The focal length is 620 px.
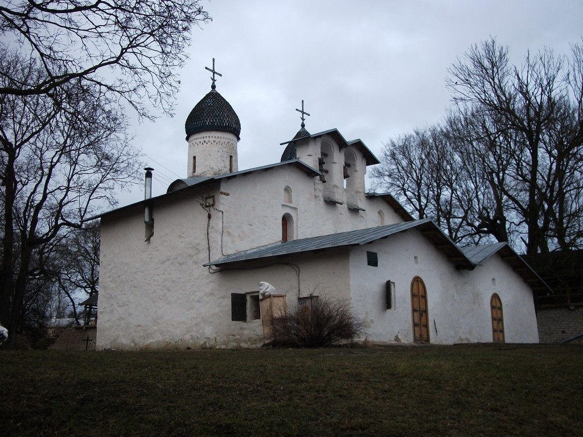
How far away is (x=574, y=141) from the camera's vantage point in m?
24.0

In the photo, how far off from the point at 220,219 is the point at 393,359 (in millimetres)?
9963

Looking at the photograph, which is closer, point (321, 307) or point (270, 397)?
point (270, 397)

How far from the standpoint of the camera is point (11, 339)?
22.2 m

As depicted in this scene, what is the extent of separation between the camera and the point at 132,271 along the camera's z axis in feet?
71.7

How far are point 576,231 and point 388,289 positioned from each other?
489 inches

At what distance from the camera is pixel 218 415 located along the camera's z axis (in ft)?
19.6

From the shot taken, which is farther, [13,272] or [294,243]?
[13,272]

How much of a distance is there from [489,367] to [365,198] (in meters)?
15.7

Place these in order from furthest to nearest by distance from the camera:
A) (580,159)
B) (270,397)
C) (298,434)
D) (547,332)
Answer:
1. (547,332)
2. (580,159)
3. (270,397)
4. (298,434)

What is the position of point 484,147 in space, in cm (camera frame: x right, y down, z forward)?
(877, -325, 2814)

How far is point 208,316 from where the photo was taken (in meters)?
18.5

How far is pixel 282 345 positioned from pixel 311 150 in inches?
356

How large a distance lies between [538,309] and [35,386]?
26.5 metres

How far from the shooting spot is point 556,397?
7.00m

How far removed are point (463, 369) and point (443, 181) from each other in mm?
24833

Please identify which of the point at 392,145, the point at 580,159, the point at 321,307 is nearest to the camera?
the point at 321,307

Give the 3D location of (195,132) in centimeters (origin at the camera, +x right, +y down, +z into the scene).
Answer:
(-395, -355, 2545)

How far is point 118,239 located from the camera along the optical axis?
898 inches

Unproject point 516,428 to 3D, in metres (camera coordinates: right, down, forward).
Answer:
(2.16, 2.02, 5.94)

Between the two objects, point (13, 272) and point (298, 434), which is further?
point (13, 272)

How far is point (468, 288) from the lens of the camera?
68.5 ft

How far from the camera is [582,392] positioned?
7184mm
